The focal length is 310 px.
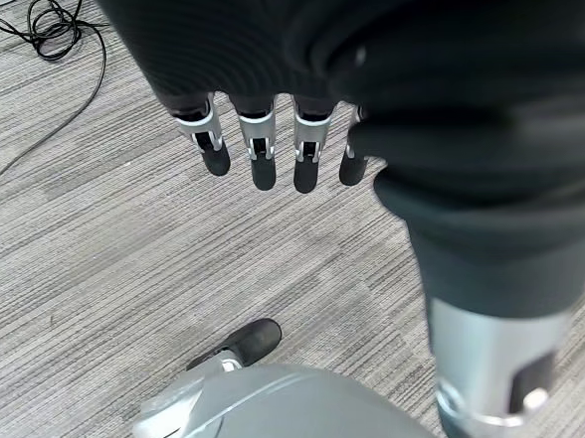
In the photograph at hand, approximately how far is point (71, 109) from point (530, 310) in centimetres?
83.5

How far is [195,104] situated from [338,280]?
56.1 centimetres

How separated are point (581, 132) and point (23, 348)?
755 millimetres

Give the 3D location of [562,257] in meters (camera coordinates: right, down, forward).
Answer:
(0.077, 0.011, 0.088)

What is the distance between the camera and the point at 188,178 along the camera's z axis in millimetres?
647

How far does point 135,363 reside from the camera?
548 millimetres

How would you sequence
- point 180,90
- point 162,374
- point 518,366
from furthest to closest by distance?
point 162,374 → point 518,366 → point 180,90

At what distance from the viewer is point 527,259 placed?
0.293 feet

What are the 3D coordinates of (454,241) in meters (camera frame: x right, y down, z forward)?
(0.035, 0.005, 0.067)

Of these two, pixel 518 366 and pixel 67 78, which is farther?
pixel 67 78

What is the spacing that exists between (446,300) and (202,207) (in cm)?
59.5

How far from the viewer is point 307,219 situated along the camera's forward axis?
0.647m

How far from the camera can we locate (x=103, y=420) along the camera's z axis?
52.1 cm

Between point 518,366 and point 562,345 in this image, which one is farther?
point 562,345

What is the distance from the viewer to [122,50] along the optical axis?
712 mm

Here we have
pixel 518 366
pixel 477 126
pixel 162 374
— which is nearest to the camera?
pixel 477 126

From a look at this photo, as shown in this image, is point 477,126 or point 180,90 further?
point 180,90

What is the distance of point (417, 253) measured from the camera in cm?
8.0

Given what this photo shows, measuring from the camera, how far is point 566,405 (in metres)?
0.628

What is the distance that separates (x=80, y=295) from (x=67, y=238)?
114 millimetres

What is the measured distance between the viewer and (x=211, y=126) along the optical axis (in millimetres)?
126

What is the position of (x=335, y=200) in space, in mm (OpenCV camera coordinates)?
(93, -39, 665)

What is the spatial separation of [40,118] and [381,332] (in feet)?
2.735
